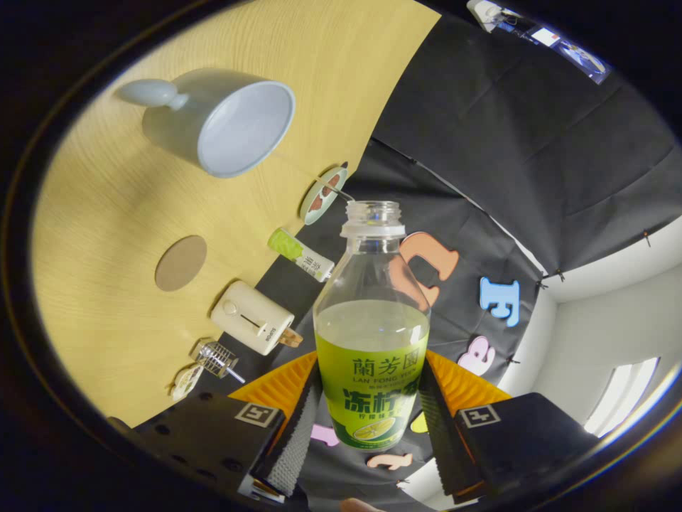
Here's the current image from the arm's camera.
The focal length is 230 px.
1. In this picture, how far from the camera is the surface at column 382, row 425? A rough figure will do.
roughly 4 inches
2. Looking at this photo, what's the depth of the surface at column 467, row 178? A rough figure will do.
roughly 34 inches
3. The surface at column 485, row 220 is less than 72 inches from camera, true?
yes
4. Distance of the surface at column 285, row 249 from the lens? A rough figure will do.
roughly 23 inches
